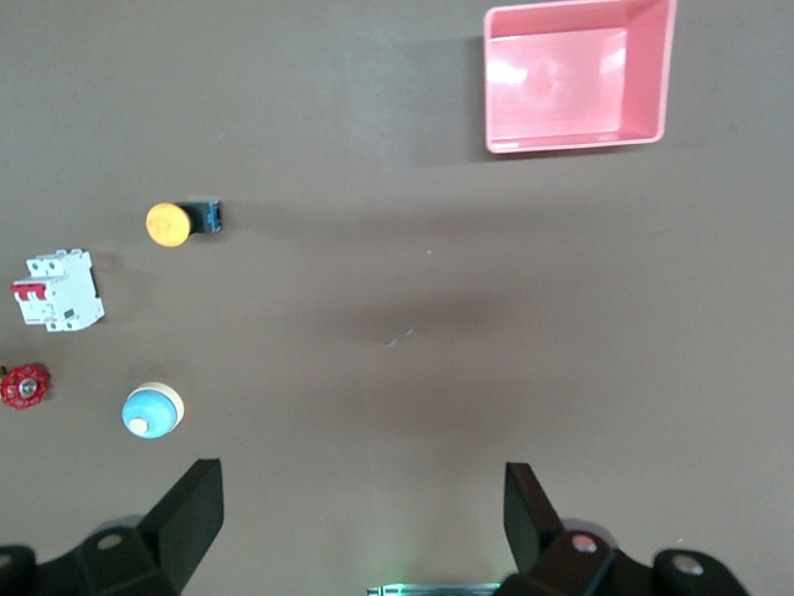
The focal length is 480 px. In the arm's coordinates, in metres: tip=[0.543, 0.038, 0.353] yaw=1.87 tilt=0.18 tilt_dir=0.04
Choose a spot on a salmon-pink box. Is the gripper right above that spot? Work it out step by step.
Salmon-pink box: at (578, 75)
Where the gripper would land: (401, 259)
Offset right in the picture ~ 0.167 m
Offset up in the picture ~ 0.176 m
Picture right, in the arm's axes = (cos(yaw), sin(yaw)) = (cos(1.87), sin(1.87)) = (-0.295, 0.956)
Picture up, in the arm's axes = (-sin(yaw), cos(yaw)) = (-0.956, -0.295)
Move = offset right * picture right + offset up * picture up = 0.167 * (-0.295, 0.956) + 0.176 * (-0.956, -0.295) = (-0.218, 0.108) m
New position = tip + move = (0.543, 0.038) + (-0.218, 0.108) = (0.325, 0.146) m
Length of the move = sqrt((-0.218)**2 + 0.108**2) = 0.243 m
Lined up (within 0.02 m)? 0.243 >= 0.02, so no
